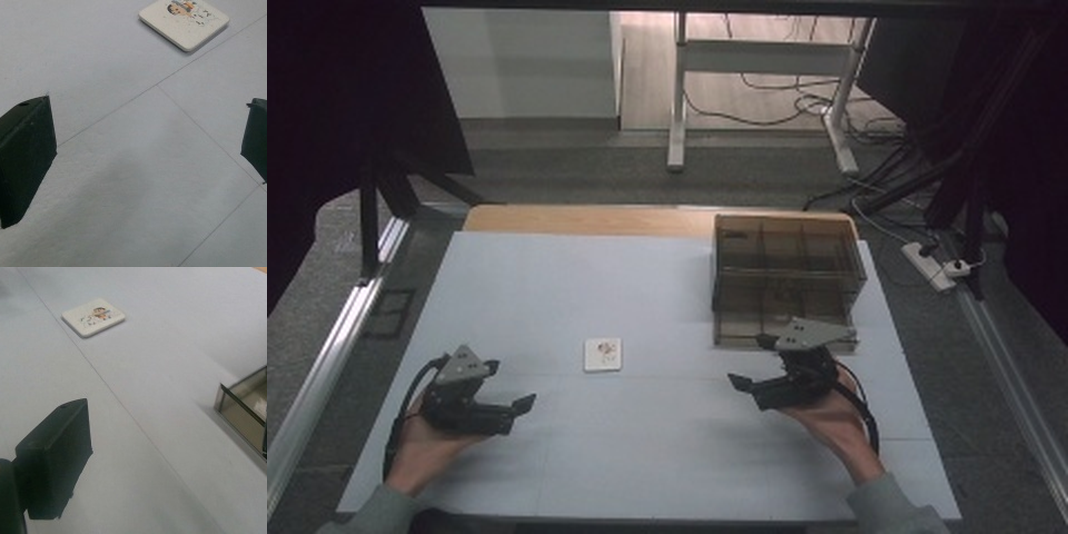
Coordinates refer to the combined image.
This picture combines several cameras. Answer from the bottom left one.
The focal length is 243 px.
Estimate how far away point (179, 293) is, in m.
0.320
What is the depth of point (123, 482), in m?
0.165
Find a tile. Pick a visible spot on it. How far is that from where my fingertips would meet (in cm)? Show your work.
Where the fingertips would meet: at (174, 414), depth ≈ 11.2 cm
Tile: at (93, 316), depth ≈ 27.8 cm
Ahead = object depth - fingertip depth = 27.8 - 11.2 = 16.6 cm
Right of the fingertips ≈ -7.9 cm
Down from the fingertips ≈ -10.3 cm
Straight-line distance = √(ahead² + right² + down²) = √(16.6² + (-7.9)² + (-10.3)²) = 21.1 cm
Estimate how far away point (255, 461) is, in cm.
17.4
